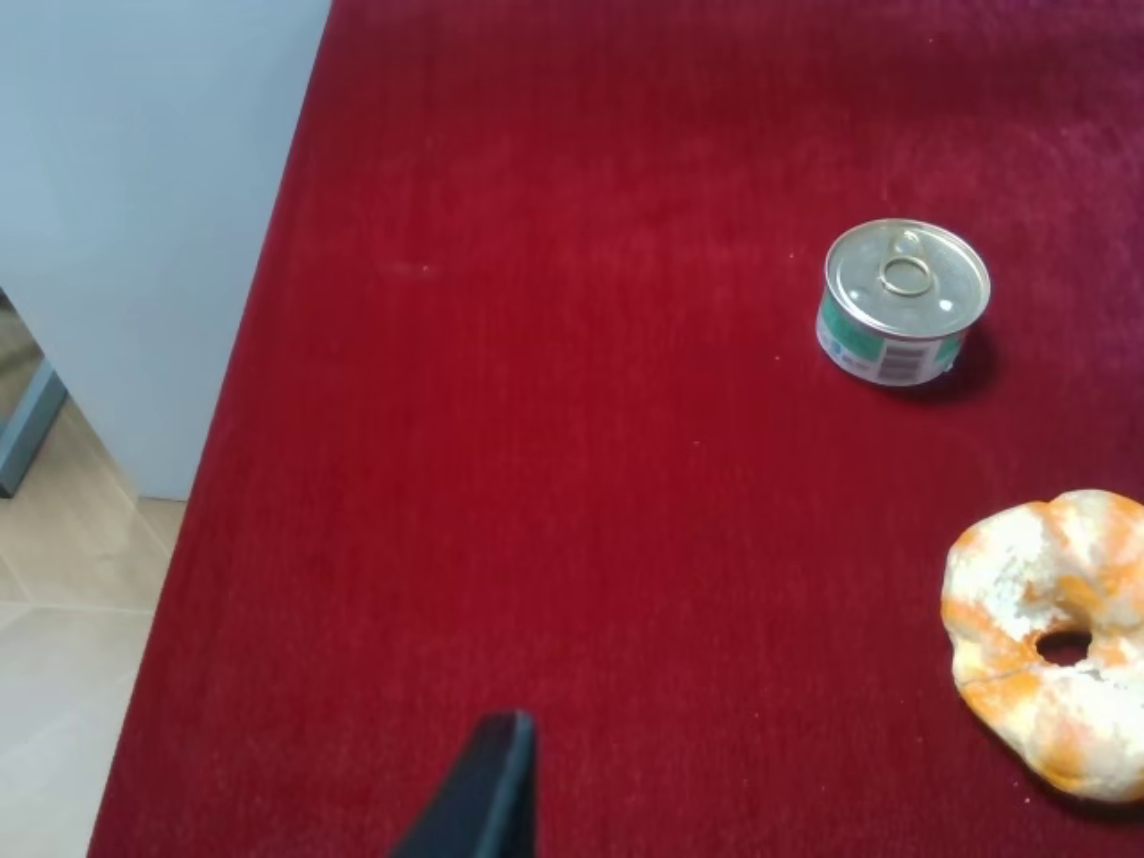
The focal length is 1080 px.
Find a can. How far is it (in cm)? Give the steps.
Location: (903, 304)
Edges: (886, 387), (919, 222)
Size in the image = √((919 - 886)² + (387 - 222)²) = 168 px
True size ≈ 7.1 cm
Depth = focal length × true size / size in the image = 1080 × 7.1 / 168 = 45.6 cm
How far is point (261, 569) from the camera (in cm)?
40.1
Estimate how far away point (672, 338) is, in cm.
46.7
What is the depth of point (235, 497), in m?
0.42
